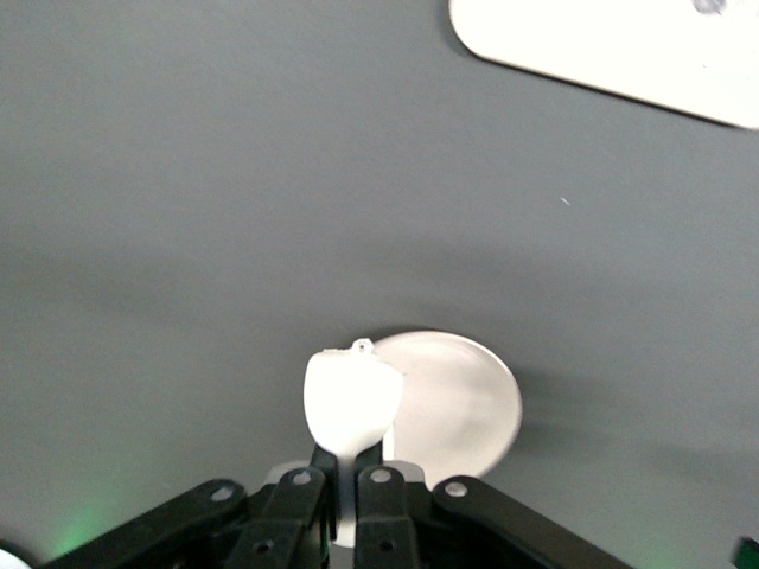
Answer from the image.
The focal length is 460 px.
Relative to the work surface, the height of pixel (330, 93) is 0.000 meters.
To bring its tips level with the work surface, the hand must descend 0.277 meters.
